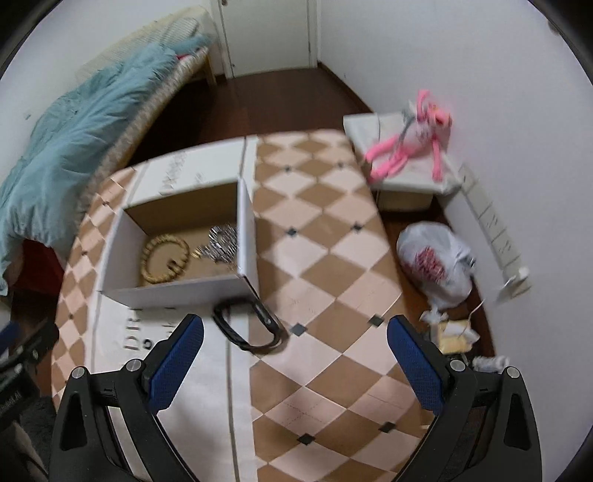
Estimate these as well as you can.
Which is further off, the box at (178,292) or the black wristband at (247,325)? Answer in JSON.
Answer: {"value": "black wristband"}
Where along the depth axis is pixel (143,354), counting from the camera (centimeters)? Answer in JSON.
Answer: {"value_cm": 21.5}
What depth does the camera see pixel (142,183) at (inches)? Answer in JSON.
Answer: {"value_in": 14.3}
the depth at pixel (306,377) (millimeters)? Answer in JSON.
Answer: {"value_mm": 205}
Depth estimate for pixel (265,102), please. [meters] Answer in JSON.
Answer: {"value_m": 1.375}
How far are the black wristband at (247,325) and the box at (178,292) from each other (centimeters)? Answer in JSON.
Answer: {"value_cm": 8.1}
